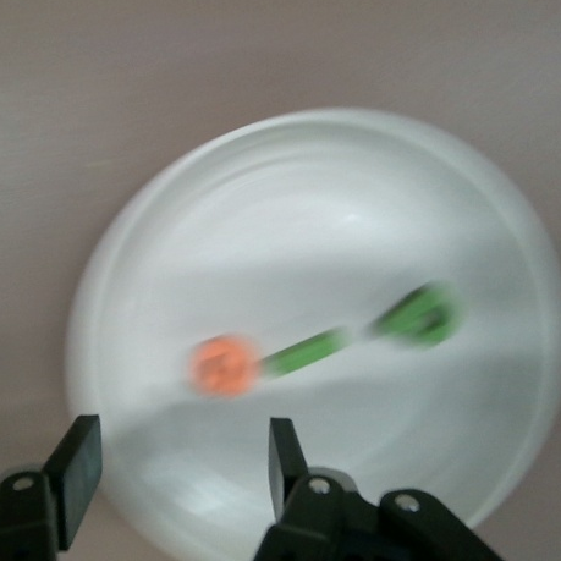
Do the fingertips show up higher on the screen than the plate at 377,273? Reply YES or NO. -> NO.
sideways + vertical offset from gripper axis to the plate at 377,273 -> 0.082 m right; 0.052 m up.
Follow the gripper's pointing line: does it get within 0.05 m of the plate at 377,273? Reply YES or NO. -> NO.
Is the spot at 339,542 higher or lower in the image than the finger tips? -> Lower.
